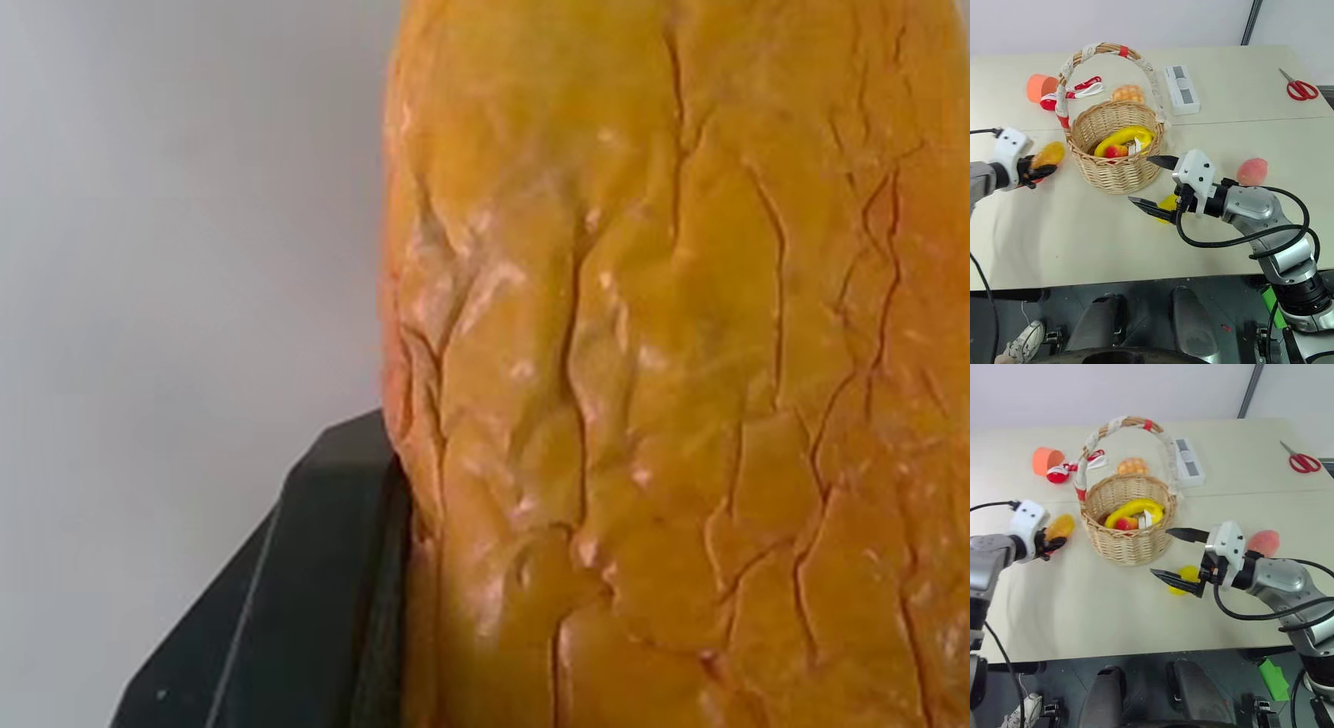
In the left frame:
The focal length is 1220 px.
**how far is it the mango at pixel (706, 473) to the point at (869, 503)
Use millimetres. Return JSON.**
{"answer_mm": 9}

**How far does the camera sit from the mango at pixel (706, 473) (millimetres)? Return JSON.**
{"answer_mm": 64}

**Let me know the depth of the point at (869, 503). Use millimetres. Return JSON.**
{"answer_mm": 63}

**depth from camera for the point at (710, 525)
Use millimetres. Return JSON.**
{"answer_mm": 63}

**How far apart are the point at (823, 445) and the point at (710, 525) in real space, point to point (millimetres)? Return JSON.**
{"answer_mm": 8}

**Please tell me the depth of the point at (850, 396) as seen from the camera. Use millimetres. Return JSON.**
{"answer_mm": 65}

